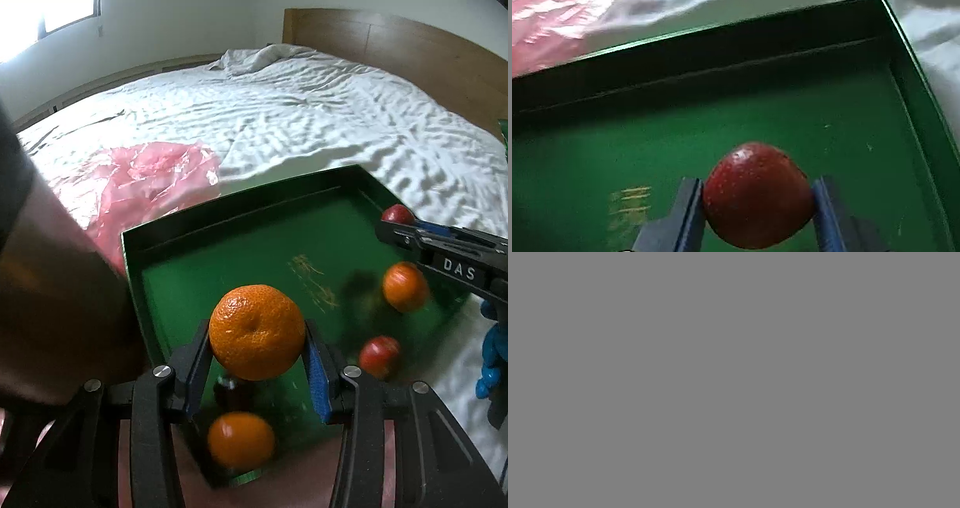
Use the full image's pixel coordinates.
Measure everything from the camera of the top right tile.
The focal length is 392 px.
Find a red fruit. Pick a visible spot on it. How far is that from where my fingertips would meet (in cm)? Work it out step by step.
Where the fingertips would meet: pixel (761, 193), depth ≈ 12.9 cm
Red fruit: pixel (758, 203), depth ≈ 10.2 cm
Forward = object depth - fingertip depth = 10.2 - 12.9 = -2.7 cm
Right of the fingertips ≈ -0.1 cm
Down from the fingertips ≈ -0.5 cm
Straight-line distance = √(forward² + right² + down²) = √((-2.7)² + (-0.1)² + (-0.5)²) = 2.7 cm
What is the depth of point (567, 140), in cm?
22.2
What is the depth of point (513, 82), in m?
0.23
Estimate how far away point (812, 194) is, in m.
0.11
